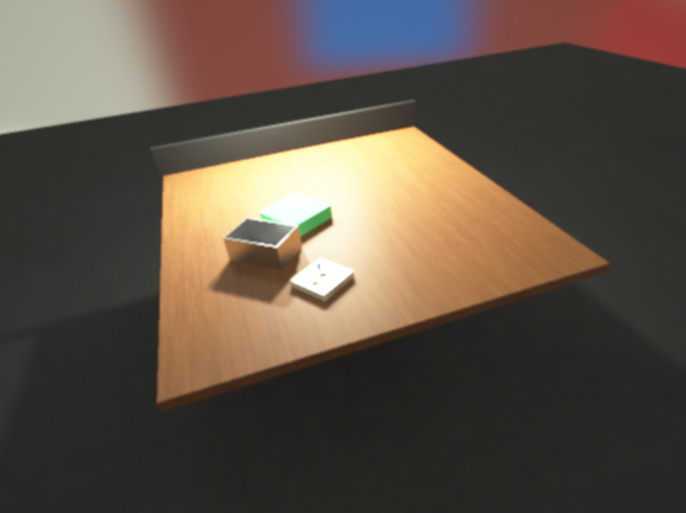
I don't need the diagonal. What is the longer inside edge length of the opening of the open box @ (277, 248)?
Roughly 16.4 centimetres
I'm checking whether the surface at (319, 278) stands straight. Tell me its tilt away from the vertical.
Roughly 89°
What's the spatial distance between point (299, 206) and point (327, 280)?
Roughly 37.1 centimetres
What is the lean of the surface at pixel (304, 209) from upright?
Roughly 90°
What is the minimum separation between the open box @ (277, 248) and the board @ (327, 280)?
Roughly 7.2 centimetres
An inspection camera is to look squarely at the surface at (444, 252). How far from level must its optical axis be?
Roughly 90°
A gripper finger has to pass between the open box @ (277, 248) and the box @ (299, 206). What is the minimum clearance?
Roughly 3.4 centimetres
